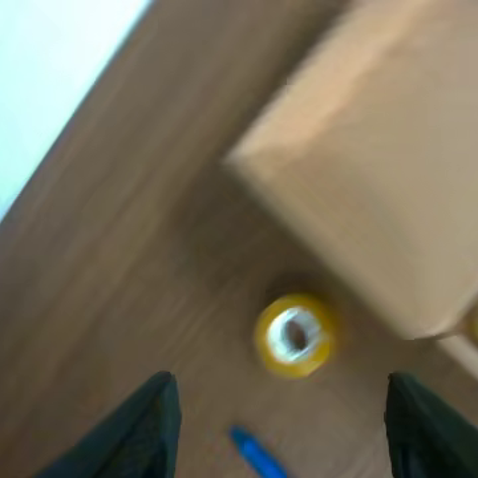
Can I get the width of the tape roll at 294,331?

59 mm, roughly.

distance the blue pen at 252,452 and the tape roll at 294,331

That's roughly 100 mm.

